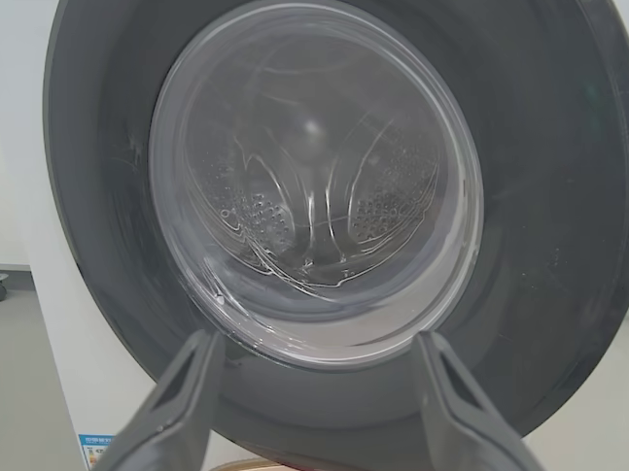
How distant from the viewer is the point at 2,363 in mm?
846

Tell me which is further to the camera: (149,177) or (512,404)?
(149,177)

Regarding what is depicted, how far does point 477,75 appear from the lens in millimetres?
305

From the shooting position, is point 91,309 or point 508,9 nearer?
point 508,9

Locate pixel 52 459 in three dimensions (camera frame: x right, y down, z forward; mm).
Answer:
(-370, 316, 642)

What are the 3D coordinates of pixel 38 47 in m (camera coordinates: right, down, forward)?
(-0.249, -0.170, 0.455)

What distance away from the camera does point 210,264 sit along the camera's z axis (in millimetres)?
515

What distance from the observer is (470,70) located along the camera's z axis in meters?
0.31

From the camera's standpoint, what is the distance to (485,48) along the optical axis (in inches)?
11.55

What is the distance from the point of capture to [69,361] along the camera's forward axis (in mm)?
563

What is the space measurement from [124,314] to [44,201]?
5.60 inches

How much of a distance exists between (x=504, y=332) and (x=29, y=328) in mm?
969

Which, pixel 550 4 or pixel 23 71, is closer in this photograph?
pixel 550 4

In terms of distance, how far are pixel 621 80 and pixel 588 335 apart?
14.5 centimetres

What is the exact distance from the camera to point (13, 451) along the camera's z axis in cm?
65.0

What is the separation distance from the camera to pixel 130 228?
49.7cm

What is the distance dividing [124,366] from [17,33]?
35.4 centimetres

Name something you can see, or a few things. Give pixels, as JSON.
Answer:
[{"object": "door glass", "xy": [316, 179]}]
